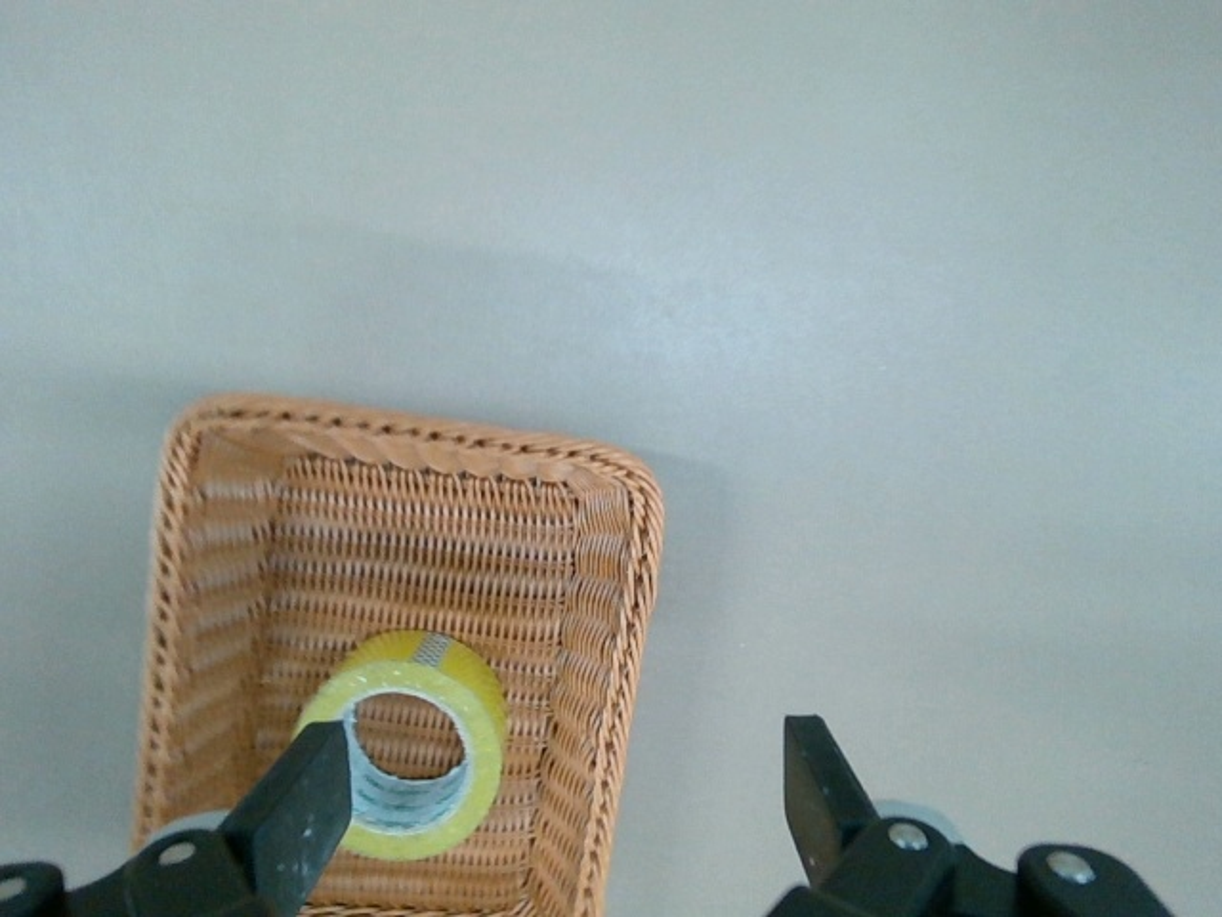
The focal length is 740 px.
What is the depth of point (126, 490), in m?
0.40
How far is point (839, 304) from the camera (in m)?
0.42
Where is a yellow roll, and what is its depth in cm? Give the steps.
Location: (405, 820)
Edges: (371, 641), (453, 845)
Size in pixels = √((453 - 371)² + (845 - 641)²) = 220 px
Real size ≈ 11.6 cm
Depth = focal length · real size / size in pixels = 740 · 11.6 / 220 = 39.0 cm
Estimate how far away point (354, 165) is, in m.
0.39
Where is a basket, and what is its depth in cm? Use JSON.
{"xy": [325, 526], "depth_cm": 40.6}
